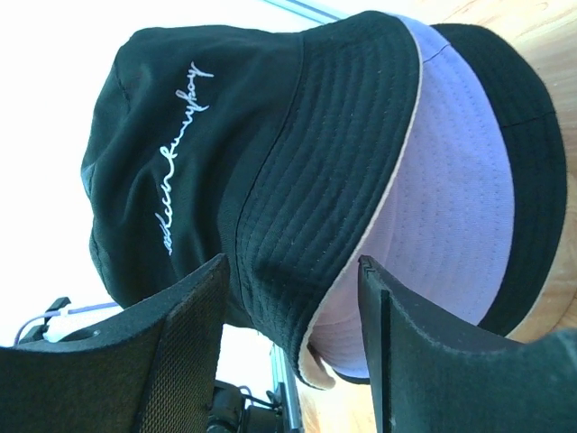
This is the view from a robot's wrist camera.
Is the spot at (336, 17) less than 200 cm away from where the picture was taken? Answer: yep
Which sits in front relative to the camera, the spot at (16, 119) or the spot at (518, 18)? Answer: spot at (518, 18)
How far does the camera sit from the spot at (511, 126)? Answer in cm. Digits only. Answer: 17.5
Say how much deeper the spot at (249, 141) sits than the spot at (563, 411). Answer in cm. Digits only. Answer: 13.7
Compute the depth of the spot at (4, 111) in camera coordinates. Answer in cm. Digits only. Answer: 83.9
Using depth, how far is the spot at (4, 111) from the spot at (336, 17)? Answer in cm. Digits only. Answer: 73.0
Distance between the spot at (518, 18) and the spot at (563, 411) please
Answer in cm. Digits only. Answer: 39.6
